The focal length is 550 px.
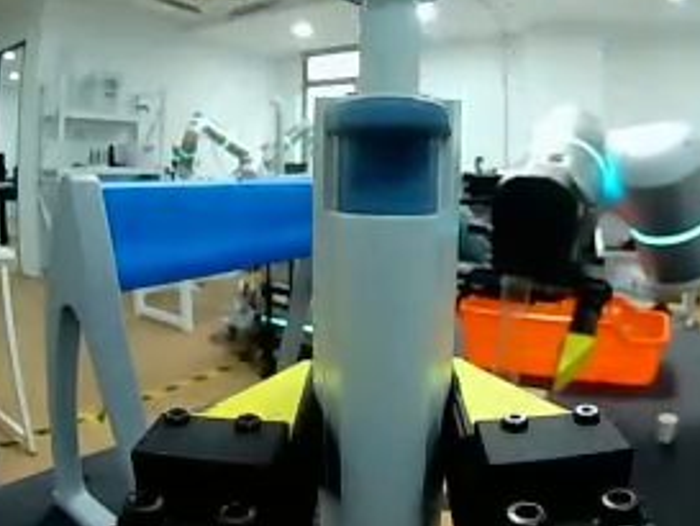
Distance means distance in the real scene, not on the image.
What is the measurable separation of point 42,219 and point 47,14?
6.085 feet

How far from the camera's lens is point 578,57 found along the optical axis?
4.884m

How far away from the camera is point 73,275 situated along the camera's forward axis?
0.963ft

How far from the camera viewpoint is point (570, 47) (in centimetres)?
490.9

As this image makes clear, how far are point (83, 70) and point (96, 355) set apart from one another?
5.041 metres

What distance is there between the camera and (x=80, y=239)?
0.285 m

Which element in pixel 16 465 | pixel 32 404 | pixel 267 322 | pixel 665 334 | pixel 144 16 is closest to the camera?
pixel 665 334

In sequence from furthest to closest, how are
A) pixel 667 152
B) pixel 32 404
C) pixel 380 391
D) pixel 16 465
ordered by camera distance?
pixel 32 404, pixel 16 465, pixel 667 152, pixel 380 391

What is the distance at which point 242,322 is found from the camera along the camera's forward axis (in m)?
3.186

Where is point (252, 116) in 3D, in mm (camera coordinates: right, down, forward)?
(-1183, -1727, 6303)

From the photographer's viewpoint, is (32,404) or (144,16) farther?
(144,16)

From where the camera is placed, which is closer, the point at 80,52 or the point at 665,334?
the point at 665,334

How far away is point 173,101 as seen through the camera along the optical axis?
525.0cm

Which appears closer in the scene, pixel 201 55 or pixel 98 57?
pixel 98 57

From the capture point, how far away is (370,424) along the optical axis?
96mm

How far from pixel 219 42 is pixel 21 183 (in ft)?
8.980

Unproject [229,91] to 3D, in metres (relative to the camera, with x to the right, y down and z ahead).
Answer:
(-1.406, -1.936, 5.934)

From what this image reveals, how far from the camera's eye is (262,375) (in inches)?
105.97

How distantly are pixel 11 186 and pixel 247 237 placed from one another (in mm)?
5913

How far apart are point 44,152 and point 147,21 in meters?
1.738

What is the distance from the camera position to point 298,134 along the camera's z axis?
3.784 meters

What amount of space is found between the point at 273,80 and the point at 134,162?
7.791 ft

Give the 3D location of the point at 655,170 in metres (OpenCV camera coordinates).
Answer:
(0.290, -0.078, 0.456)
